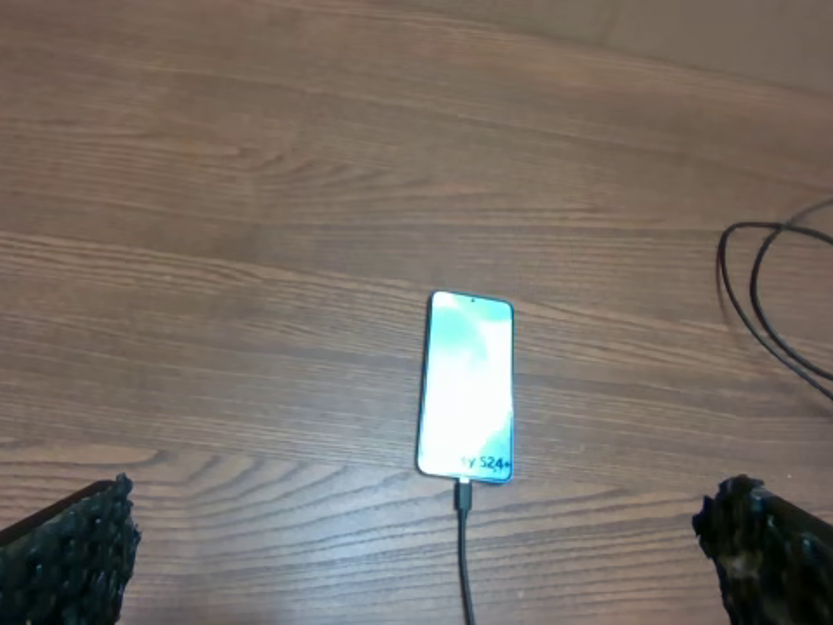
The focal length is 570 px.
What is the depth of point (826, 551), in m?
0.071
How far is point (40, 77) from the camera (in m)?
0.517
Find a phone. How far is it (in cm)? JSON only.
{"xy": [465, 426], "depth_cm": 45.1}
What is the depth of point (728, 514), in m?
0.091
